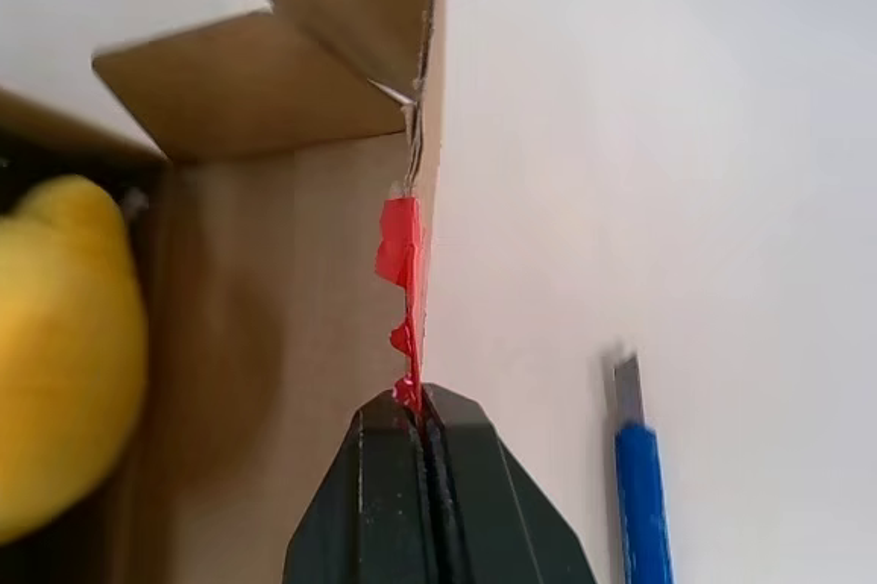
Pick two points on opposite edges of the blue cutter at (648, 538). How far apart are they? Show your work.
True span ≈ 1.5 cm
Edges: (621, 542), (668, 536)
Span in pixels = √((668 − 621)² + (542 − 536)²) = 47 px
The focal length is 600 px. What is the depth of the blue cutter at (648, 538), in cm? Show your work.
Depth = focal length × true span / span in pixels = 600 × 1.5 / 47 = 19.1 cm
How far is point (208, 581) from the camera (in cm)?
18.3
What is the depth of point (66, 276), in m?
0.16
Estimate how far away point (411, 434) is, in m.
0.08
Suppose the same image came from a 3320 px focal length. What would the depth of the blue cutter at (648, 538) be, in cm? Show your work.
Depth = focal length × true span / span in pixels = 3320 × 1.5 / 47 = 106.0 cm
